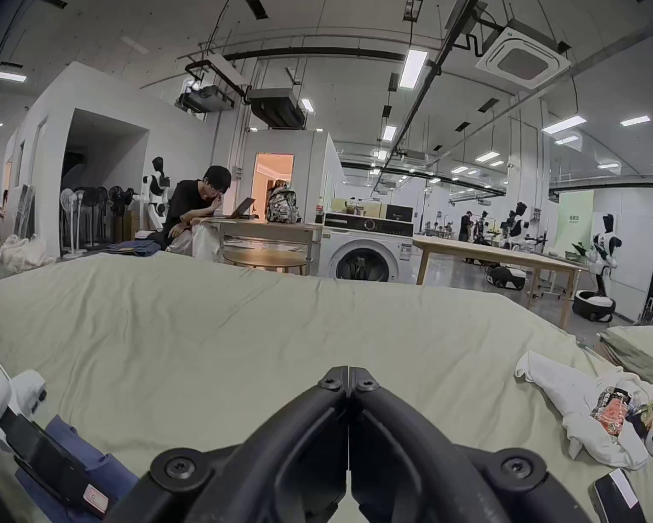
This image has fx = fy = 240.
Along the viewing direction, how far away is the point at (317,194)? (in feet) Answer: 20.9 feet
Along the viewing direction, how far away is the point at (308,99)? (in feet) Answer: 23.6 feet
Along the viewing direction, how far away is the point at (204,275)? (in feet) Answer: 2.8 feet
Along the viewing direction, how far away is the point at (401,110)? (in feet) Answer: 23.7 feet
